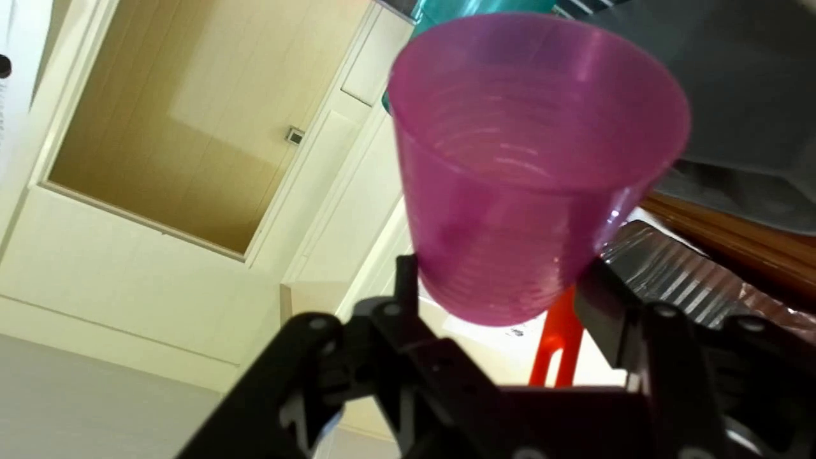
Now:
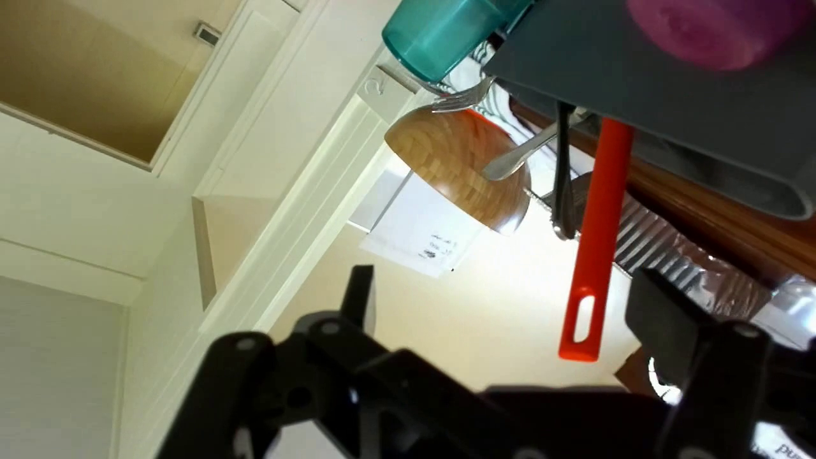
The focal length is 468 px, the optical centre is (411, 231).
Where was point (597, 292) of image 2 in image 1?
[566, 342]
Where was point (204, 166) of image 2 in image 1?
[290, 253]
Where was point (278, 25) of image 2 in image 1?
[353, 120]
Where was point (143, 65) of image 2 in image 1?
[244, 169]
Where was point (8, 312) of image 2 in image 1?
[121, 398]
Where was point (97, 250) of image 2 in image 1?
[198, 337]
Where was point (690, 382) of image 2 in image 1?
on the gripper
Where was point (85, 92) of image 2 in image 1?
[196, 197]
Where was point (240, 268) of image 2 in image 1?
hidden
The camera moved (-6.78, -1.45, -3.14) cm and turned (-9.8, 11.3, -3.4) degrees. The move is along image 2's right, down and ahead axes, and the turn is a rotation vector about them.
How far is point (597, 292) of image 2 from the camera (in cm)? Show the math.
Same point in image 1: (566, 342)
Lens distortion: small
With the camera's turn undone = (566, 342) rotated by (9.8, -11.3, 3.4) degrees = (462, 263)
Shift in x = 462 − 597 = -135 px
Pixels from centre = 462 − 411 = 51 px
Depth = (focal length × move right − pixels from centre × move ahead) ÷ shift = (468 × (-6.78) − 51 × (-3.14)) ÷ (-135) = (-3173.04 − (-160.14)) ÷ (-135) = -3012.9 ÷ (-135) = 22.3 cm
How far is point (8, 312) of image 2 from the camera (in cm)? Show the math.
Same point in image 1: (121, 398)
Lens distortion: small
With the camera's turn undone = (121, 398) rotated by (9.8, -11.3, 3.4) degrees = (-17, 309)
Shift in x = -17 − 8 = -25 px
Pixels from centre = -17 − 411 = -428 px
Depth = (focal length × move right − pixels from centre × move ahead) ÷ shift = (468 × (-6.78) − (-428) × (-3.14)) ÷ (-25) = (-3173.04 − 1343.92) ÷ (-25) = -4516.96 ÷ (-25) = 180.7 cm
